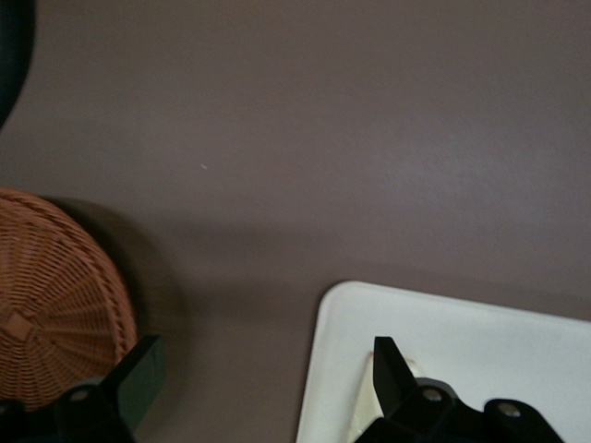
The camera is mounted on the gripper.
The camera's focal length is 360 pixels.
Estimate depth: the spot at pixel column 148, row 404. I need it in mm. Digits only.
134

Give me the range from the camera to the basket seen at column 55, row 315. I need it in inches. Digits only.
14.5

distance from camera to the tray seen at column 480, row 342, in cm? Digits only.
34.9

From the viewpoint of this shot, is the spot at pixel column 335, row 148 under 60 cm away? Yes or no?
yes

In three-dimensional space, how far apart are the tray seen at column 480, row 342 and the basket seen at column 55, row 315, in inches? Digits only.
16.9

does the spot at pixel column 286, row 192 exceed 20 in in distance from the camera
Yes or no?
no

